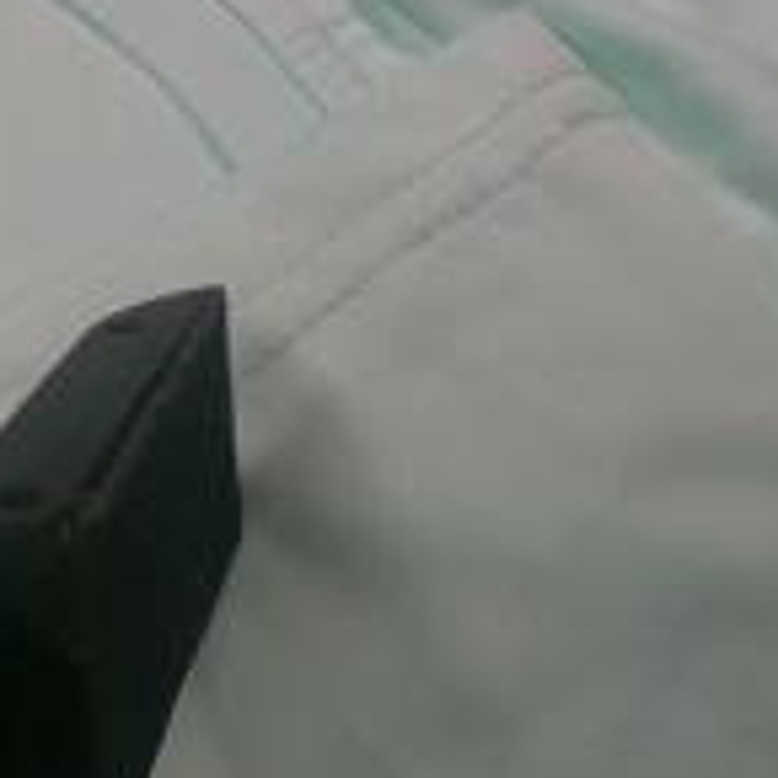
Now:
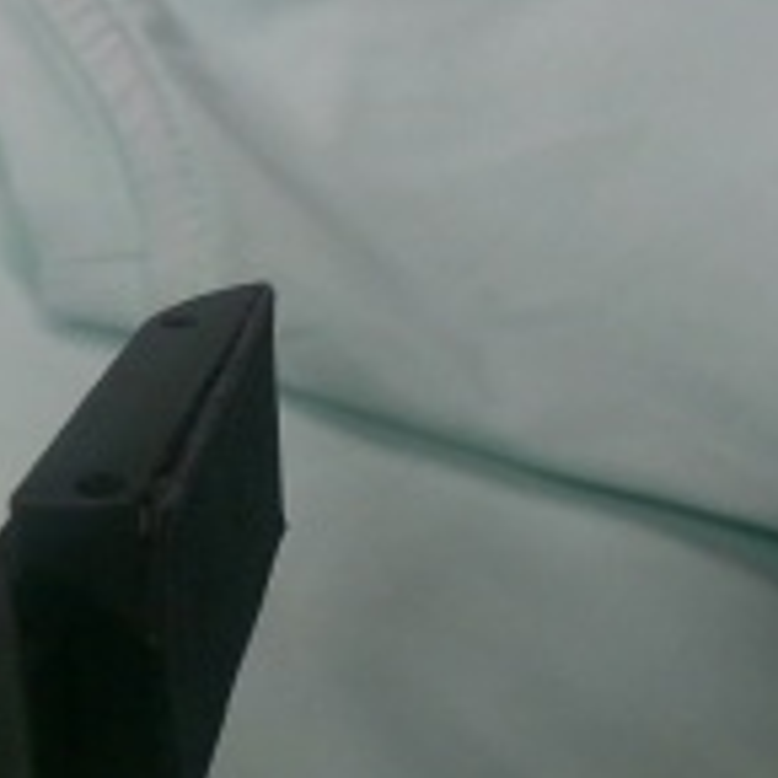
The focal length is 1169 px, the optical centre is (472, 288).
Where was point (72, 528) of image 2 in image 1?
on the gripper
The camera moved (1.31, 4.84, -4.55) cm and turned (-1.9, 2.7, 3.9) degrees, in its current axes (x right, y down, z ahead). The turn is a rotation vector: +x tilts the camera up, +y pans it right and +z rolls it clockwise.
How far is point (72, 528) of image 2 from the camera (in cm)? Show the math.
Match in image 1: it moves with the camera, so can't triangulate
Depth by eye: about 6.4 cm
